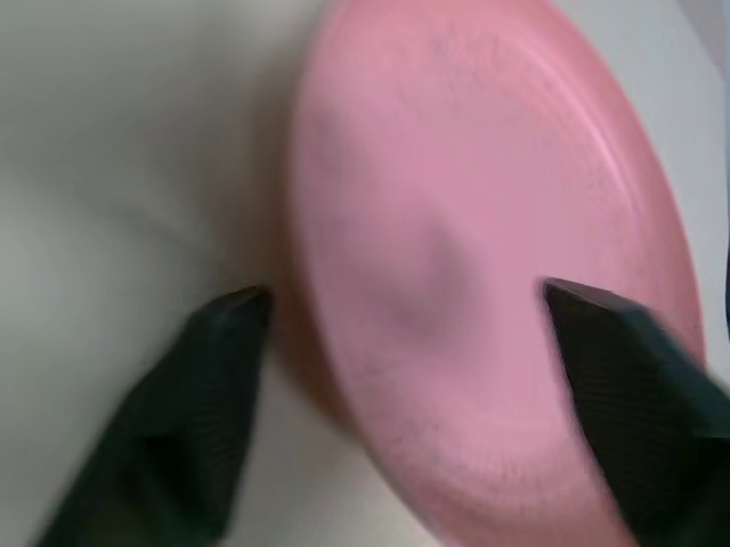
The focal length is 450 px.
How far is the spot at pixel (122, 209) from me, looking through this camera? 3.5 inches
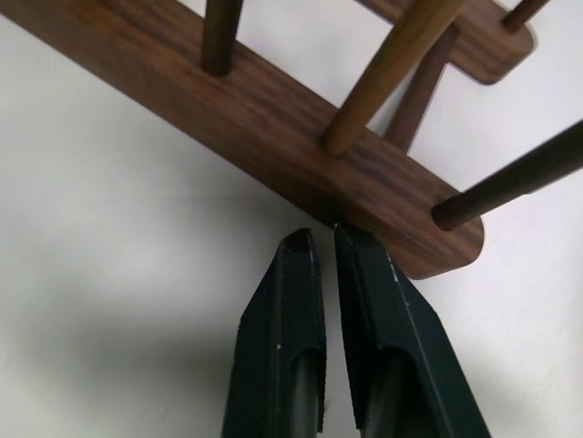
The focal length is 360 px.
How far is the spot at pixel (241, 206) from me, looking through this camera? 4.0 inches
